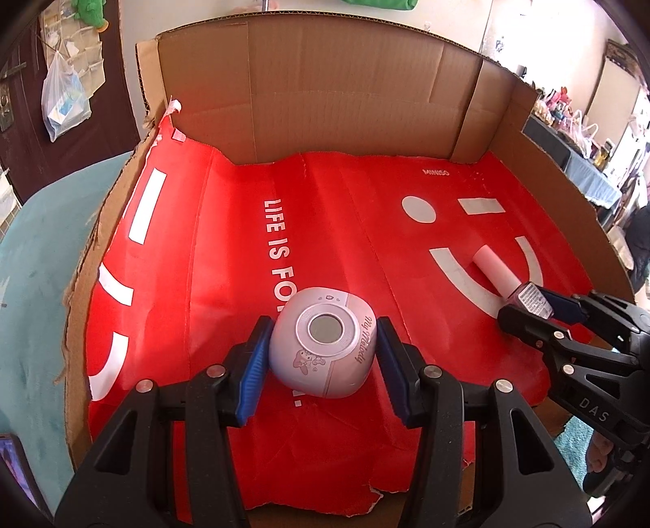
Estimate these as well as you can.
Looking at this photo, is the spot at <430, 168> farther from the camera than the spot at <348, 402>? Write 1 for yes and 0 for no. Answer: 1
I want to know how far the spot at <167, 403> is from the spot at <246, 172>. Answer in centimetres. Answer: 19.0 centimetres
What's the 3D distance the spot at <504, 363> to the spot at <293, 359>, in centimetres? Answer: 13.5 centimetres
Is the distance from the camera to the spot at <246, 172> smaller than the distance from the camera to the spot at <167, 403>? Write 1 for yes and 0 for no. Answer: 0
